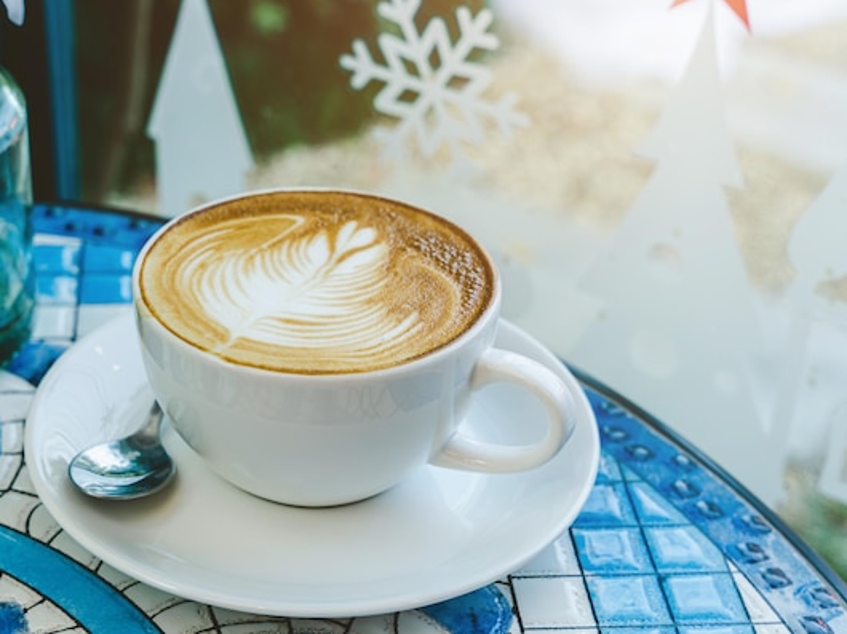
What's the camera's distance to the silver spoon @ x=125, y=463?
A) 37 in
B) 20 in
C) 11 in
=> B
What's the z-distance of the white coffee cup @ x=299, y=339 from the camera?
A) 12 in
B) 19 in
=> B
Quick one: is the white coffee cup @ x=299, y=339 under 5 in wide?
A) No
B) Yes
=> B
What does the white saucer @ x=293, y=540 measure lengthwise?
A) 3 in
B) 11 in
C) 6 in
=> C
Sanity check: how long is the white coffee cup @ x=299, y=339 really?
A) 3 in
B) 5 in
=> B
